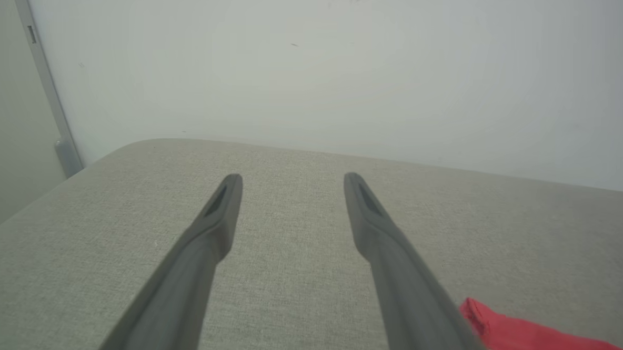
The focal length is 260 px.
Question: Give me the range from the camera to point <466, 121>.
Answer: Estimated at 22.9 in.

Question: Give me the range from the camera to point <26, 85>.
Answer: Estimated at 22.3 in.

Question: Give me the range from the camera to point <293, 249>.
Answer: Estimated at 10.0 in.

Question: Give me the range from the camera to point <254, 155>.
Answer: Estimated at 16.9 in.

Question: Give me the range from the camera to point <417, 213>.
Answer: Estimated at 12.7 in.

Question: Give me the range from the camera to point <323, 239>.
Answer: Estimated at 10.7 in.

